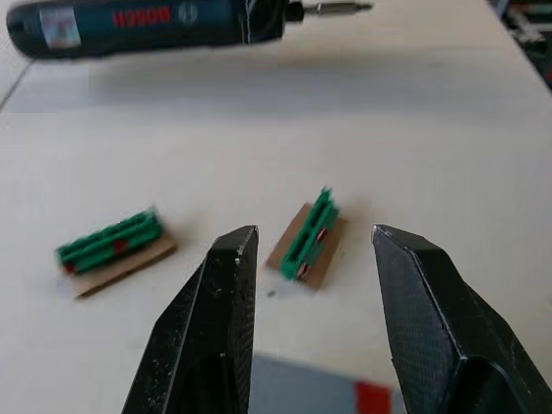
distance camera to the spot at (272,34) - 10.1 inches
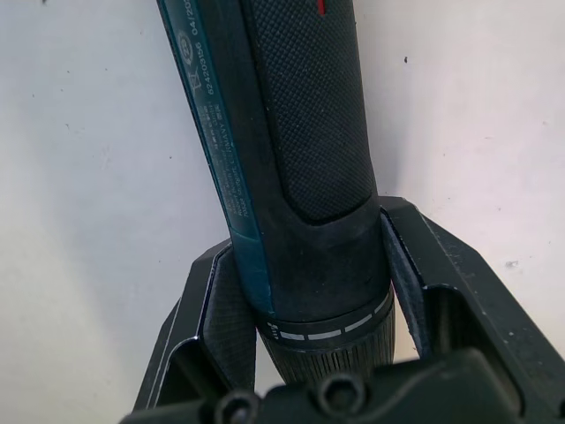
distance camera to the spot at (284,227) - 2.7 inches
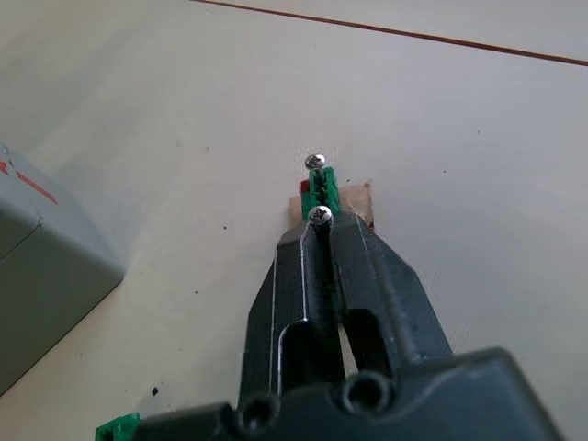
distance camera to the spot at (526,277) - 3.8 inches
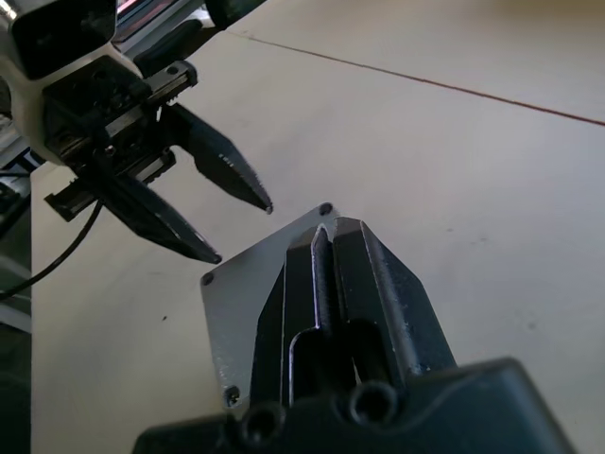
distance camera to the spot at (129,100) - 6.7 inches
